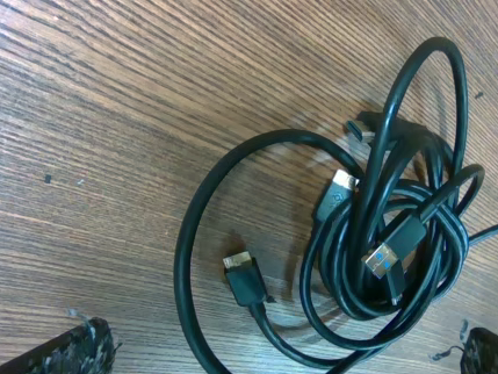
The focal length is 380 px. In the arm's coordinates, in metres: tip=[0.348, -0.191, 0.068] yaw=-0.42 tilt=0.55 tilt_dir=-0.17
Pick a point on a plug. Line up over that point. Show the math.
Plug: pixel (244, 278)
Going straight down, the gripper lands at: (193, 235)
Error right in the picture ≈ 0.018 m
Error up in the picture ≈ -0.019 m
Picture right, in the arm's axes = (cos(yaw), sin(yaw)) = (cos(-0.42), sin(-0.42)) = (0.913, -0.408)
Picture up, in the arm's axes = (-sin(yaw), cos(yaw)) = (0.408, 0.913)
Move = error right × picture right + error up × picture up = 0.018 × (0.913, -0.408) + (-0.019) × (0.408, 0.913) = (0.009, -0.025) m
New position = tip + move = (0.348, -0.191) + (0.009, -0.025) = (0.357, -0.216) m
Distance to move = √(0.009² + (-0.025)²) = 0.027 m
Lined up to begin with (within 0.02 m)? 0.027 ≥ 0.02, so no
